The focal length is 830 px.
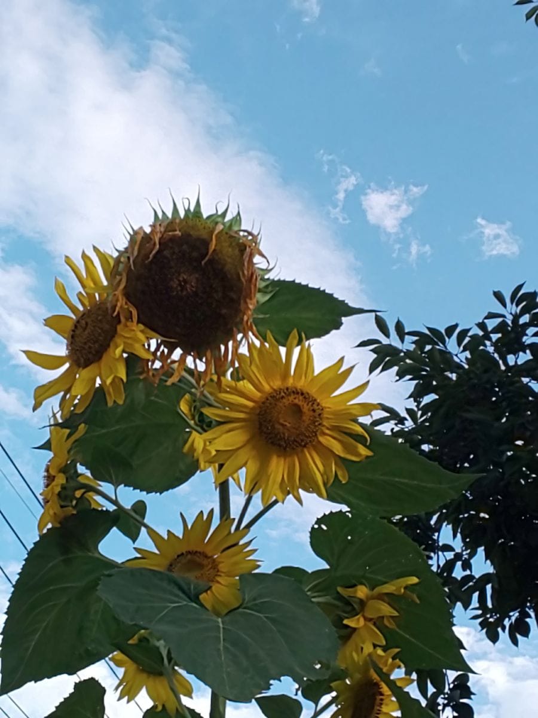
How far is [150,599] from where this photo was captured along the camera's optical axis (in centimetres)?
60

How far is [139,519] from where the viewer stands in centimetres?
78

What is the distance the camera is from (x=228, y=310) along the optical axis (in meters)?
0.70

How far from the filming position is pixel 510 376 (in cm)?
202

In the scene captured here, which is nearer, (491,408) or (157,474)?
(157,474)

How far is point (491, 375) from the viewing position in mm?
2006

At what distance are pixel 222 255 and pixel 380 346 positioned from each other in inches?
57.4

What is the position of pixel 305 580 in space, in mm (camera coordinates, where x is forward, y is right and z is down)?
(797, 35, 212)

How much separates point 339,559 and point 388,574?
0.05 meters

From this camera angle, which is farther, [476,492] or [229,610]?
[476,492]

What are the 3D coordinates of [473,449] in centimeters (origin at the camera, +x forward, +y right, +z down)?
(200, 49, 22)

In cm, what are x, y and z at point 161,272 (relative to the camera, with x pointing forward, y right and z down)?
(69, -9, -7)

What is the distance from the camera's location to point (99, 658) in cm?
76

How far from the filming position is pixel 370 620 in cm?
82

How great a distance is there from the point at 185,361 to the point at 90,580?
22 centimetres

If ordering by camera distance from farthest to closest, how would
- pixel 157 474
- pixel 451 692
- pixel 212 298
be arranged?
1. pixel 451 692
2. pixel 157 474
3. pixel 212 298

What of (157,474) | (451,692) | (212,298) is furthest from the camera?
(451,692)

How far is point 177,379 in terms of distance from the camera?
0.70m

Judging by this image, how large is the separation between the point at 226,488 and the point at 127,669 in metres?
0.29

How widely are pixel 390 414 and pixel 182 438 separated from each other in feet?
4.59

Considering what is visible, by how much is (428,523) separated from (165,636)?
5.22 ft

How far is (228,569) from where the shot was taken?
29.6 inches

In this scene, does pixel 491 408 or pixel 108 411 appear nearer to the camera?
pixel 108 411
